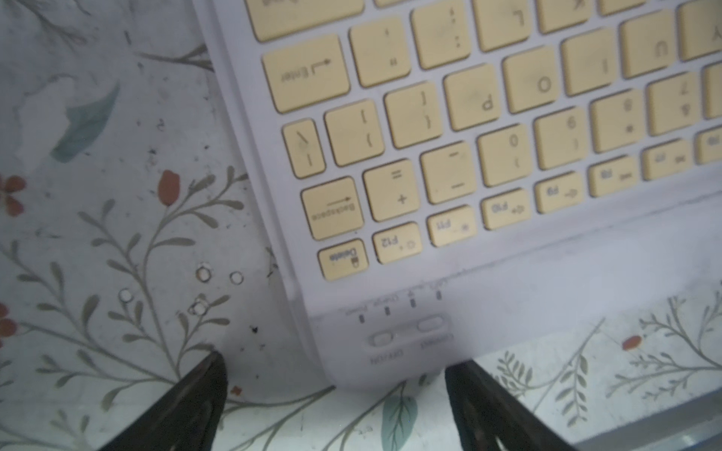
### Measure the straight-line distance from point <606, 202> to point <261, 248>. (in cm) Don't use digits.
Twelve centimetres.

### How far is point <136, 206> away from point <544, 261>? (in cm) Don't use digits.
Fourteen centimetres.

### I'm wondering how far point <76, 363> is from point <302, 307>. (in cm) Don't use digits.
Nine centimetres.

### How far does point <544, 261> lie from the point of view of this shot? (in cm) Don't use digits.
Eight centimetres.

